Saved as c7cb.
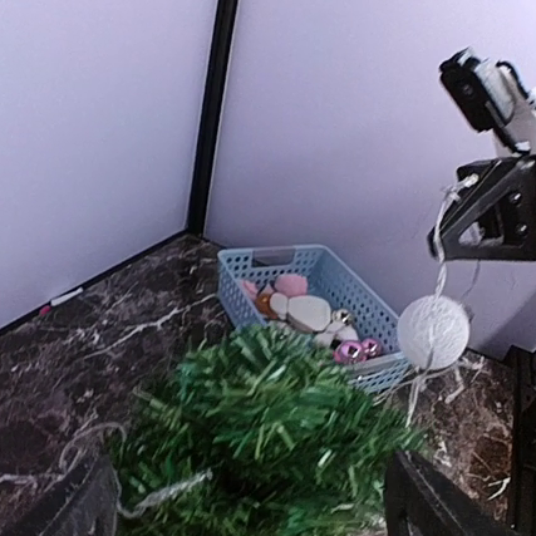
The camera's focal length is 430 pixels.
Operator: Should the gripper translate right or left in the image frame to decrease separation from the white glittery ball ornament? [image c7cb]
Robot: right
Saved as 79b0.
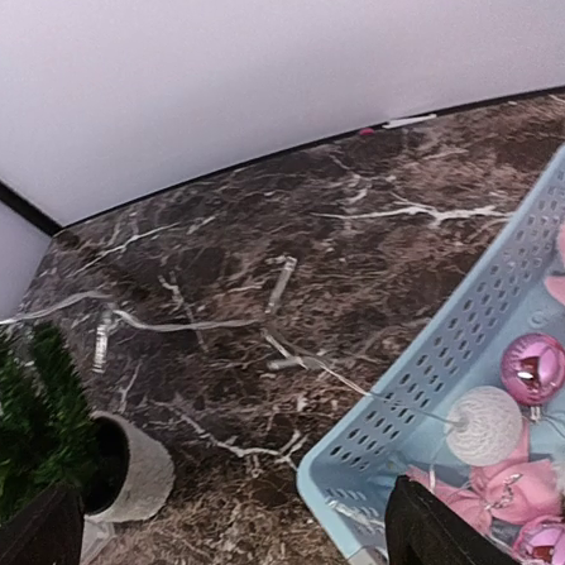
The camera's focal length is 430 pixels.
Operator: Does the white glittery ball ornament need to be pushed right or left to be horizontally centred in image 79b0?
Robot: left
